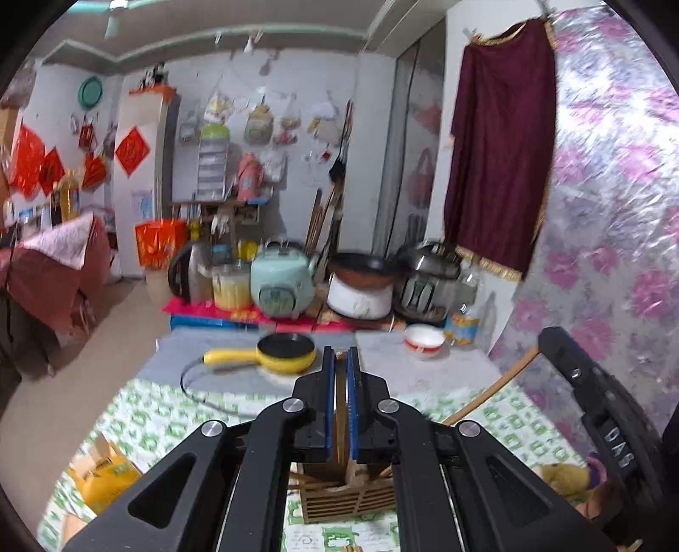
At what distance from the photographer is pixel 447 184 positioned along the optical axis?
3.164ft

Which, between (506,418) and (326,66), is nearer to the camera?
(506,418)

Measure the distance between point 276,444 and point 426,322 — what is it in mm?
888

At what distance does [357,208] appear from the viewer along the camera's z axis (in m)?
2.14

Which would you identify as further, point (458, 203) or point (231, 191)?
point (231, 191)

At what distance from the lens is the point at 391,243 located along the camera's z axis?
2370 millimetres

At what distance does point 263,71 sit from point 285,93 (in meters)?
0.33

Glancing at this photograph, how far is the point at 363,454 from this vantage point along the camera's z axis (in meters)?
0.07

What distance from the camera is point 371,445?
67mm

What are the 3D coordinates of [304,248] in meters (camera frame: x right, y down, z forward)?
(-0.128, -0.142, 0.889)

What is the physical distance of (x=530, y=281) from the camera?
0.58 metres

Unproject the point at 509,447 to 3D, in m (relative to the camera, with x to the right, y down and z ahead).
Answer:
(0.333, 0.313, 0.365)

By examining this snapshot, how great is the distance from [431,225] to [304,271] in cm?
75.5

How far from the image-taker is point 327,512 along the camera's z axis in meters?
0.24

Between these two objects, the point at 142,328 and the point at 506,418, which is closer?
the point at 506,418

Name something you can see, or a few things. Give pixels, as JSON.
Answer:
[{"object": "chopstick", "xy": [340, 429]}]

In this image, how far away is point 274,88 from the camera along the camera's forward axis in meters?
1.74
